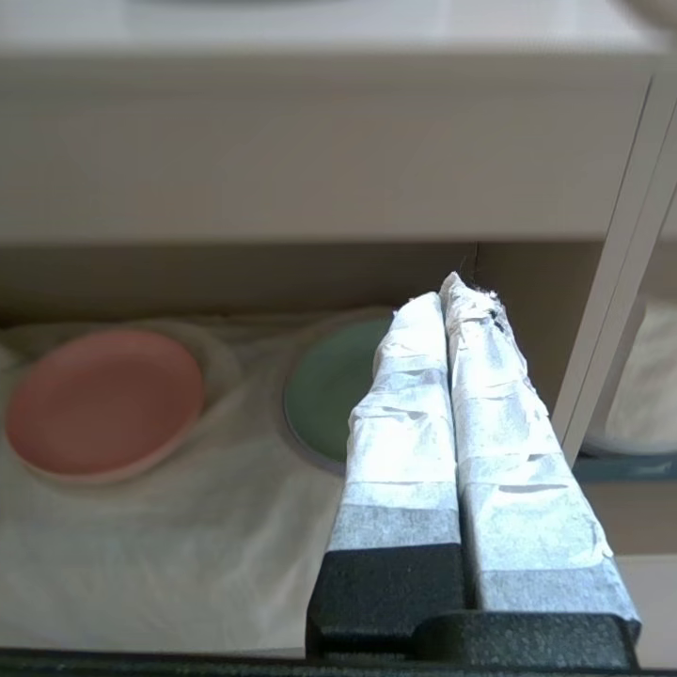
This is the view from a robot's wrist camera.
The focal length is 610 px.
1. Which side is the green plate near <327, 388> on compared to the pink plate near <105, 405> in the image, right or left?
Right
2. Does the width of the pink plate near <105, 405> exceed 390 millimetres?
No
